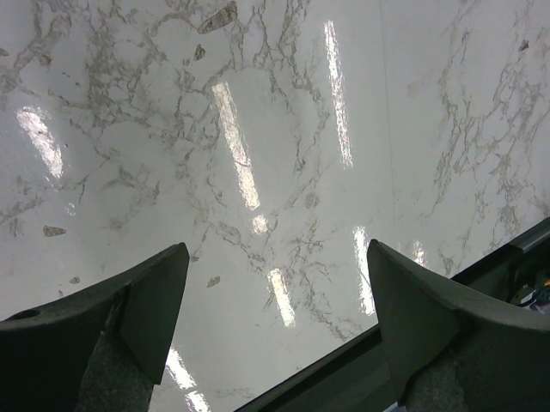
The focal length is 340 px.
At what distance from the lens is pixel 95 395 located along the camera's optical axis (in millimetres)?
76

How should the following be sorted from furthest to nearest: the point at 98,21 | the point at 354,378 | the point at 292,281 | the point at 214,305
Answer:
the point at 354,378 > the point at 292,281 > the point at 214,305 > the point at 98,21

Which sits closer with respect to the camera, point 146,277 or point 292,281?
point 146,277

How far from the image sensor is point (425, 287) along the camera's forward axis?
9.1 cm

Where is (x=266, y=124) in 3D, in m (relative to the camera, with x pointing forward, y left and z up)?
(0.218, 0.008, 0.054)

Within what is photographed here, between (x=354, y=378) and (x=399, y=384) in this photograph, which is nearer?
(x=399, y=384)

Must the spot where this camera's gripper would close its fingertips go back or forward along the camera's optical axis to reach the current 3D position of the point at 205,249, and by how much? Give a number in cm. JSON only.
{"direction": "forward", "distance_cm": 8.0}

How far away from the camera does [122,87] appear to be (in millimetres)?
175

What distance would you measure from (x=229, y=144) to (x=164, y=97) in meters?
0.05

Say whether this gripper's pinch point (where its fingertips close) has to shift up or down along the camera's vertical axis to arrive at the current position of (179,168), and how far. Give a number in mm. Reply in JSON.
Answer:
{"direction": "up", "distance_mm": 42}

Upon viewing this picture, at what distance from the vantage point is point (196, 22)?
0.18 meters

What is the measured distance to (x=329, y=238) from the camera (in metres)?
0.28

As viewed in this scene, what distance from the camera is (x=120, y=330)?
0.09m

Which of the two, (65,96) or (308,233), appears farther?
(308,233)

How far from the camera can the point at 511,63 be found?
30.2cm

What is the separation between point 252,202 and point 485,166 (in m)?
0.25

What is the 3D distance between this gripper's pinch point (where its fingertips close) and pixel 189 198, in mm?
87

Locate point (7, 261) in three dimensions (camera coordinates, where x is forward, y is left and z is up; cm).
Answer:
(17.9, 14.6, -2.9)

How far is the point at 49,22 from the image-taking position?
0.503ft

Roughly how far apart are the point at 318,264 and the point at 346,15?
18.5 centimetres

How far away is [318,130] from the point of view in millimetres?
237

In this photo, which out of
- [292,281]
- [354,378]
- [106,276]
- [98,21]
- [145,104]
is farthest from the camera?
[354,378]

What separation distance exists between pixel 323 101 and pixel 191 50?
93 millimetres

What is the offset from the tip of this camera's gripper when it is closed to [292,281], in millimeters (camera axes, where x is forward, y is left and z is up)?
(126, -12, -42)

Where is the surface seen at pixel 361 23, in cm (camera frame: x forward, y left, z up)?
(22.3, -5.4, 12.3)

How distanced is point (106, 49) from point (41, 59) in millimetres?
29

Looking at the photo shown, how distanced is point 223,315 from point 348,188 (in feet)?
0.45
